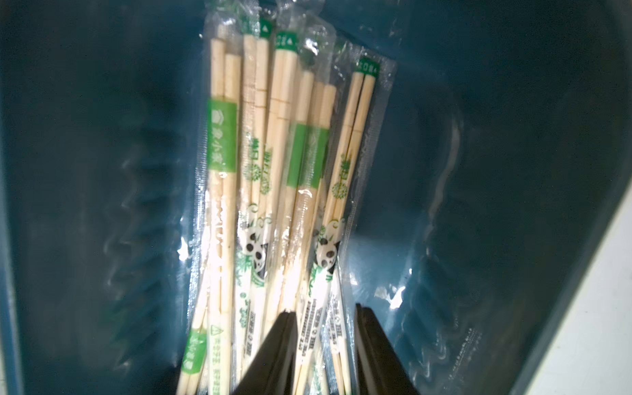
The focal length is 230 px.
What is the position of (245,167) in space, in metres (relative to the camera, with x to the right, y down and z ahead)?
(-0.032, -0.013, 0.106)

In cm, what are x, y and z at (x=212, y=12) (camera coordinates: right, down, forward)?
(-4.3, -7.2, 9.6)

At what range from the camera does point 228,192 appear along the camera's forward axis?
104 millimetres

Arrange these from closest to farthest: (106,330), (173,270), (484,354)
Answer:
(484,354) < (106,330) < (173,270)

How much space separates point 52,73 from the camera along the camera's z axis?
2.72 inches

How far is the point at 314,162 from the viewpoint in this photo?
110mm

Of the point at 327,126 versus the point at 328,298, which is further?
the point at 328,298

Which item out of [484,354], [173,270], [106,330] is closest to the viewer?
[484,354]

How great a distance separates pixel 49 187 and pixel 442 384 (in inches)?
6.57

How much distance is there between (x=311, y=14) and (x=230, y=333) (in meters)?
0.151

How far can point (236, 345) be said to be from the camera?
0.131 metres

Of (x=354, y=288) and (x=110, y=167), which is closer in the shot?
(x=110, y=167)

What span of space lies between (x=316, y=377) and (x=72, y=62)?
0.181 m

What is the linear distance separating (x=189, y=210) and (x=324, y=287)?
0.276 feet

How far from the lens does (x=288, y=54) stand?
0.314 feet

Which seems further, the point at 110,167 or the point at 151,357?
the point at 151,357

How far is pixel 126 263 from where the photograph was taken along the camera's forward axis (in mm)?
109

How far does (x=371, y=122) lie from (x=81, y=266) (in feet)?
0.450

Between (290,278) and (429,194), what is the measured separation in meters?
0.086

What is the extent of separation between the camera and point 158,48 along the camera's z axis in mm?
91

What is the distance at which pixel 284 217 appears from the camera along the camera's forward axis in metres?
0.113

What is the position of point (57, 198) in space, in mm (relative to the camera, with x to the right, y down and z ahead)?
(-87, 0, 79)

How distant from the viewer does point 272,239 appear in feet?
0.379
